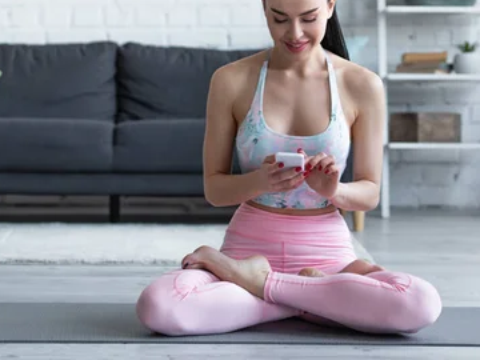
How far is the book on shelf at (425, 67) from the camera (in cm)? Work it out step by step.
Edge pixels: (395, 67), (447, 67)
Real span ≈ 23.5 cm
Span in the image = 447 − 395 = 52 px
Focal length ≈ 1170 px
Depth = focal length × real span / span in the image = 1170 × 23.5 / 52 = 528.8 cm
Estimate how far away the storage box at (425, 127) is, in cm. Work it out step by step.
Edge pixels: (388, 126), (461, 126)
Real span ≈ 32.6 cm
Span in the image = 461 − 388 = 73 px
Depth = focal length × real span / span in the image = 1170 × 32.6 / 73 = 522.5 cm
